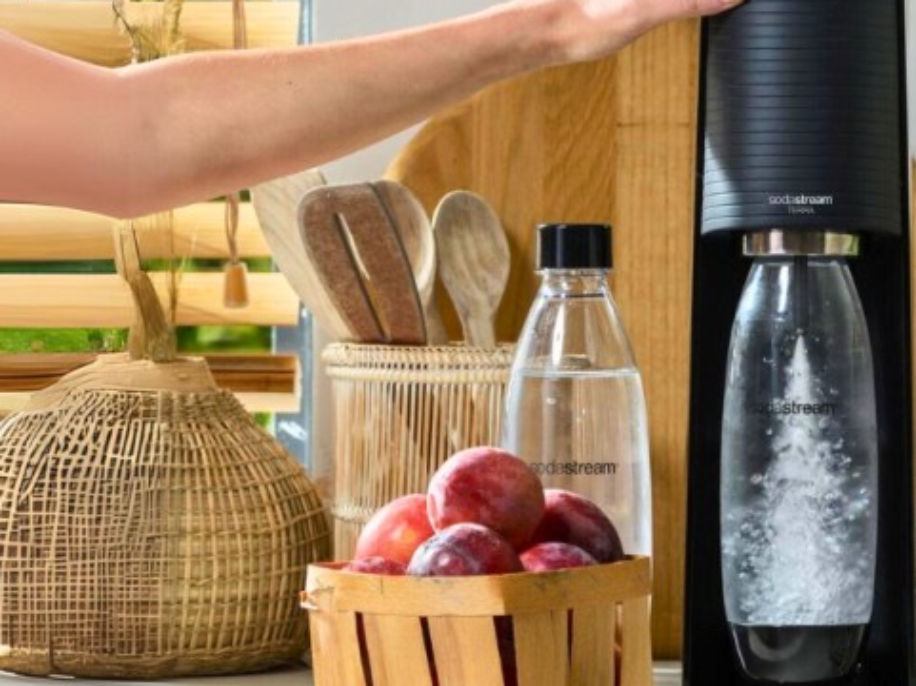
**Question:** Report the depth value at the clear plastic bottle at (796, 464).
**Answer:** ~162.9 cm.

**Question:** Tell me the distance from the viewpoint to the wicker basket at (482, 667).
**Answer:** ~150.9 cm.

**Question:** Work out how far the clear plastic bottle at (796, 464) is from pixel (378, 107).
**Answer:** ~31.0 cm.

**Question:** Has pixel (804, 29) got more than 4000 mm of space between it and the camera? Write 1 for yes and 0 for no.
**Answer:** 0

